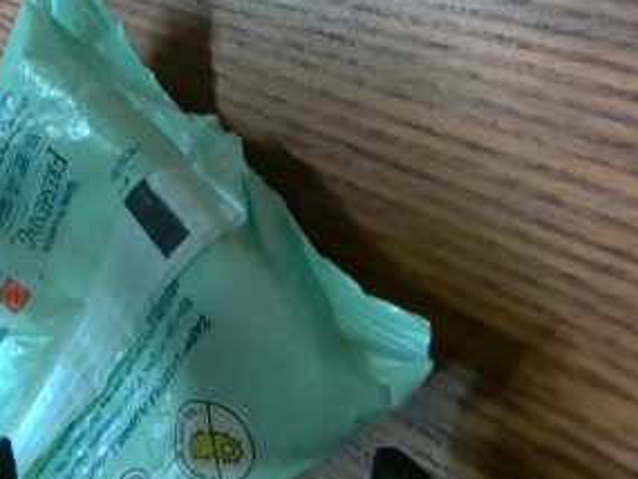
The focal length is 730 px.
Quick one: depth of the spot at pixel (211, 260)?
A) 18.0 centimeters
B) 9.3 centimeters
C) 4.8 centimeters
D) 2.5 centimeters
B
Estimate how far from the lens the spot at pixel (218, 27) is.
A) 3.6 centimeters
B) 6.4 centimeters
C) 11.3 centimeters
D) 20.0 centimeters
C
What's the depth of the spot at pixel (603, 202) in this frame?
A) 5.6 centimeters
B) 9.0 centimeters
B
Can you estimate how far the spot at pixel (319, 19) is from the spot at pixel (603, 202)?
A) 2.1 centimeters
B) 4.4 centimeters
B
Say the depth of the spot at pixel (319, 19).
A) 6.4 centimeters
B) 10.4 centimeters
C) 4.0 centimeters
B
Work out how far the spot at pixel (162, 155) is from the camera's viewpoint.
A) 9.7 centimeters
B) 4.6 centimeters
A
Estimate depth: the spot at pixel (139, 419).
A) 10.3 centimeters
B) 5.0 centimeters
A
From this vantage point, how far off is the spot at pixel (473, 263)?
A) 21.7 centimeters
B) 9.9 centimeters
B
